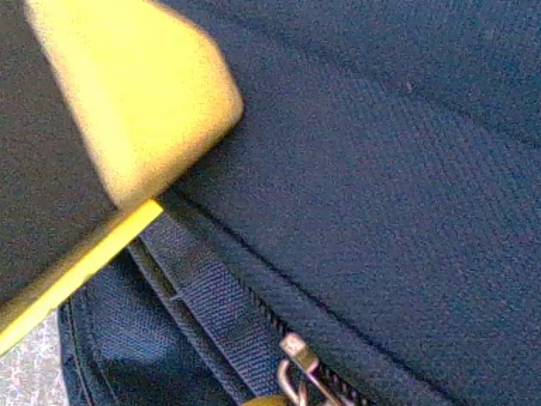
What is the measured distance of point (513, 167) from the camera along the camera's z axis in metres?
0.062

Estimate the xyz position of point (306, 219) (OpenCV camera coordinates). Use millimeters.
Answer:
(5, 2, 77)

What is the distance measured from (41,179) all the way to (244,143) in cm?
3.3

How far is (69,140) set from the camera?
0.213ft

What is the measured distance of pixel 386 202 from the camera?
0.070m

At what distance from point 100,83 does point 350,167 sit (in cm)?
3.3

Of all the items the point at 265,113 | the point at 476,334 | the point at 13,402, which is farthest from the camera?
the point at 13,402

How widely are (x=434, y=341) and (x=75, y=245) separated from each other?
0.140ft

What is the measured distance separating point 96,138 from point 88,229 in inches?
0.42

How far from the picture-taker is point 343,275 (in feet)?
0.234

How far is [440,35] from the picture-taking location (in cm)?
7.1

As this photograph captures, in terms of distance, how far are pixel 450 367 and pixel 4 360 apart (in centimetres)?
26.6

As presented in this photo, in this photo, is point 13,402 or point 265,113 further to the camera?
point 13,402

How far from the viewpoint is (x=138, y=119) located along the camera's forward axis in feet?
0.233

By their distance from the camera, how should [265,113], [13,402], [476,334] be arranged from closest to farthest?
[476,334] < [265,113] < [13,402]

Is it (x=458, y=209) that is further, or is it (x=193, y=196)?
(x=193, y=196)

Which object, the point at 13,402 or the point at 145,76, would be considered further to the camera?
the point at 13,402

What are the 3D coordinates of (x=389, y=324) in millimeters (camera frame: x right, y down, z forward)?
(15, 15, 67)

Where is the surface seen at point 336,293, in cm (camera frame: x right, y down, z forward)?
(0.9, 1.2, 7.2)

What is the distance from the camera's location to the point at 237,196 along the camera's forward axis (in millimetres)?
85

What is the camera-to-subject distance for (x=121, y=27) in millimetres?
76

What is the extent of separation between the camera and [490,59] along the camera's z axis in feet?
0.219

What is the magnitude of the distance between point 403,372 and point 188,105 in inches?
1.86
